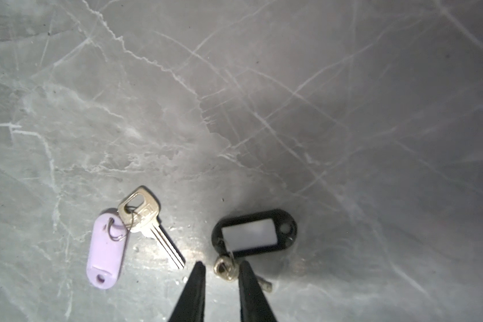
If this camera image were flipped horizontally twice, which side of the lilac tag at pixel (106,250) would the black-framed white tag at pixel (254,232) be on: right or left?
Right.

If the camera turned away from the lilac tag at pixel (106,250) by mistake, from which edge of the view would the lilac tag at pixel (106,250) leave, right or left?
Left.

